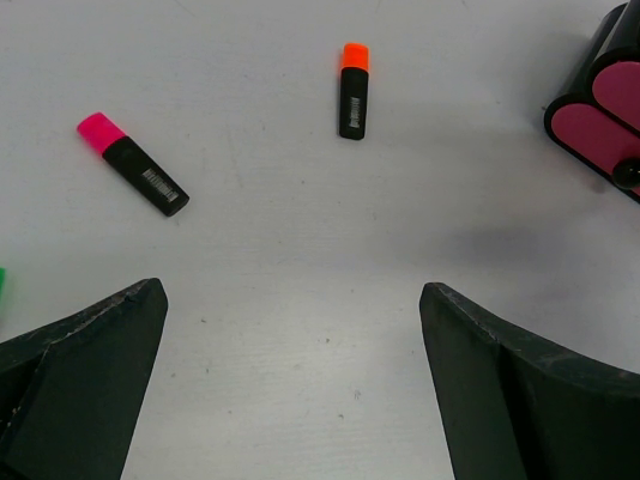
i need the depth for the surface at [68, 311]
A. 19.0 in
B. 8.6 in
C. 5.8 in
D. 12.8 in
D
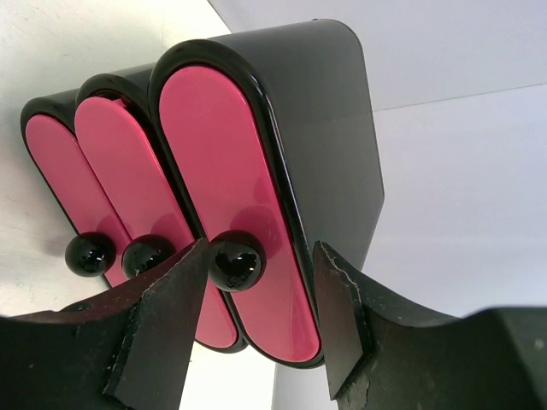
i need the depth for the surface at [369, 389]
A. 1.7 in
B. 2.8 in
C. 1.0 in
B
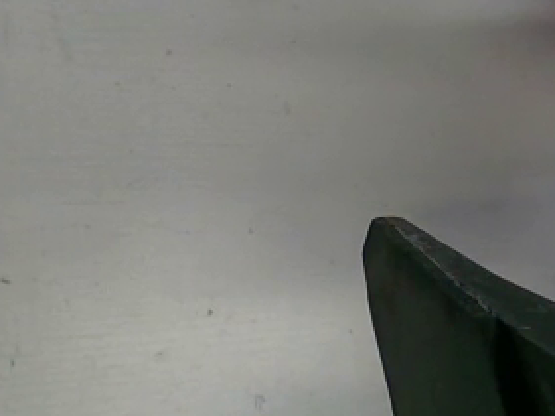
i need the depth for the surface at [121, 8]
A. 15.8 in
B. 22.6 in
A
